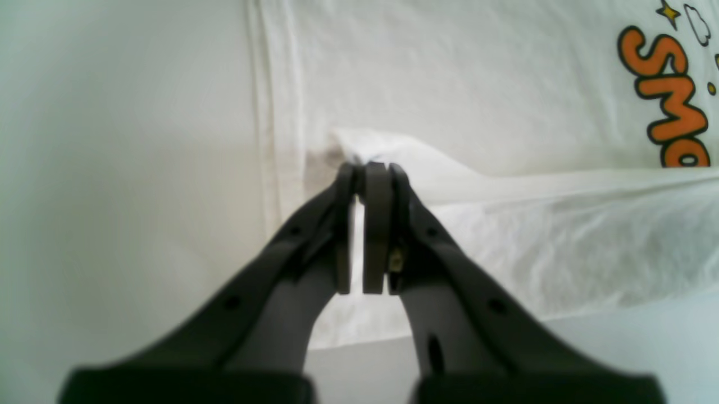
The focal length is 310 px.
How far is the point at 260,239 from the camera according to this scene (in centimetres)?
17.4

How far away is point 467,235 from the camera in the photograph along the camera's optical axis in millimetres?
168

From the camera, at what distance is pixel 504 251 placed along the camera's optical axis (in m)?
0.169

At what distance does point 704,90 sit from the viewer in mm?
203

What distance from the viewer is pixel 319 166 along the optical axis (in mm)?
179

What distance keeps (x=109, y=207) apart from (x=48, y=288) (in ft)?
0.168

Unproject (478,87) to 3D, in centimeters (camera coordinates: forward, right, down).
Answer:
(19.9, 7.4, -7.7)

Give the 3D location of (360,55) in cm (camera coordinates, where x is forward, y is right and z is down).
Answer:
(19.3, -0.3, -9.5)

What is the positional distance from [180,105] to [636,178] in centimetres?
27.4

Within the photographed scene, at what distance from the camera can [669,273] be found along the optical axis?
18.1 cm

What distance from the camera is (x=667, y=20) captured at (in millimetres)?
208

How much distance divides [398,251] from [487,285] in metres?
0.032

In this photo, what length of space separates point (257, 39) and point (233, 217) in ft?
0.355

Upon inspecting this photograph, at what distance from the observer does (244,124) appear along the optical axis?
180 millimetres

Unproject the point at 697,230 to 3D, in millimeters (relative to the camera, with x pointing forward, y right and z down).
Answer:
(180, 201, 15)

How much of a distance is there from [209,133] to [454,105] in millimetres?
153

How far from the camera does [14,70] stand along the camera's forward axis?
0.169 meters

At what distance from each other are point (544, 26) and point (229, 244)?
24.4cm
